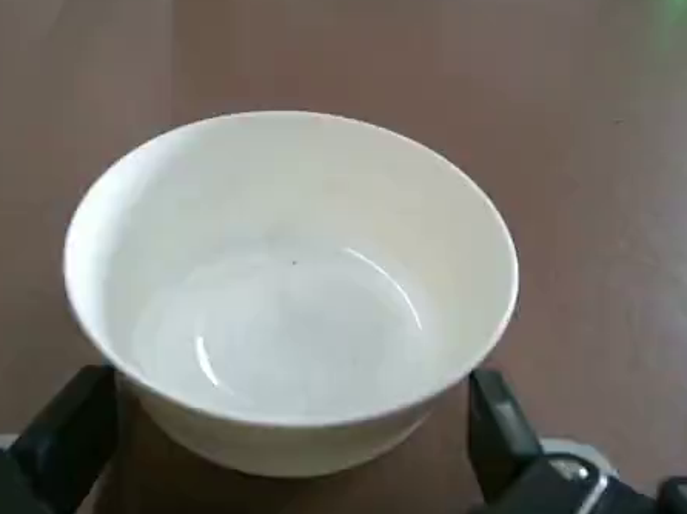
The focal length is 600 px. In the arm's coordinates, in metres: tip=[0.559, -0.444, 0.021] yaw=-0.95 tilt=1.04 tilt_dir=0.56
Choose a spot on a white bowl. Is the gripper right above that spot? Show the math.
White bowl: pixel (294, 283)
Where the gripper would land: (291, 416)
Offset right in the image ≈ -0.001 m
Offset up in the image ≈ 0.048 m
Image right, in the arm's axes = (cos(yaw), sin(yaw)) = (cos(-0.95), sin(-0.95)) = (0.582, -0.813)
Image up, in the arm's axes = (-sin(yaw), cos(yaw)) = (0.813, 0.582)
Move = offset right × image right + offset up × image up = -0.001 × (0.582, -0.813) + 0.048 × (0.813, 0.582) = (0.038, 0.029) m
Target = tip + move = (0.559, -0.444) + (0.038, 0.029) = (0.597, -0.415) m
Distance to move = √(0.038² + 0.029²) = 0.048 m
Lined up (within 0.02 m)? 0.048 ≥ 0.02, so no
